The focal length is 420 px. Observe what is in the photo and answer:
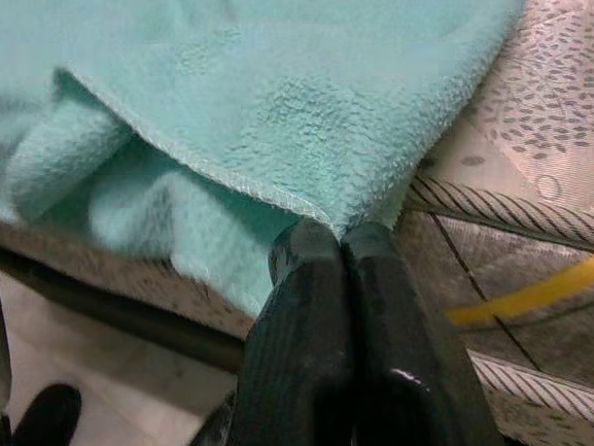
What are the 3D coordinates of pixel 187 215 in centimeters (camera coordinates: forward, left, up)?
(11.5, 3.0, 0.2)

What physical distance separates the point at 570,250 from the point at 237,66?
119 millimetres

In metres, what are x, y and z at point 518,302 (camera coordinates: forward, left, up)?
(0.147, -0.078, -0.028)

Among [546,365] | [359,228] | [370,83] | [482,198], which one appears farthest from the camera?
[546,365]

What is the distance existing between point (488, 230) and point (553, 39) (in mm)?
100

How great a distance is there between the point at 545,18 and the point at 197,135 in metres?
0.167

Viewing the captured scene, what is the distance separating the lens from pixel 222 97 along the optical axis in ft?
0.389

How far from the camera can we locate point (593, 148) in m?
0.148

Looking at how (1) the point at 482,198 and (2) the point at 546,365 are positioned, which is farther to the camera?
(2) the point at 546,365

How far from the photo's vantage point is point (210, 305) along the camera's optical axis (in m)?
0.225

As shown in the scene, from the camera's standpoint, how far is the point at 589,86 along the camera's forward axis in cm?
16.4

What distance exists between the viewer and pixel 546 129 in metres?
0.154

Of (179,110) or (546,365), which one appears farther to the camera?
(546,365)

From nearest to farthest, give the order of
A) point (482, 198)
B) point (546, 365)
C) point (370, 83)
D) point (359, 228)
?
1. point (359, 228)
2. point (370, 83)
3. point (482, 198)
4. point (546, 365)

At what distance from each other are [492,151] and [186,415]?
530 mm

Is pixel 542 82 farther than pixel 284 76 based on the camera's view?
Yes

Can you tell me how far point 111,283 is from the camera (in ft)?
0.928

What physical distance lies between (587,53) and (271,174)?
0.157 metres

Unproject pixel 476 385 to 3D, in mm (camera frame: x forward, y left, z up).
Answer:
(60, -26, -23)

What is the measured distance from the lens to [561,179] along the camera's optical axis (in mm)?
142

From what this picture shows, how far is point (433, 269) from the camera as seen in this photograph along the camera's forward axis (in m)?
0.149

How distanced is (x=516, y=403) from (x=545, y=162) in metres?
0.106

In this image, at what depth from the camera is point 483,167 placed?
14.4 cm
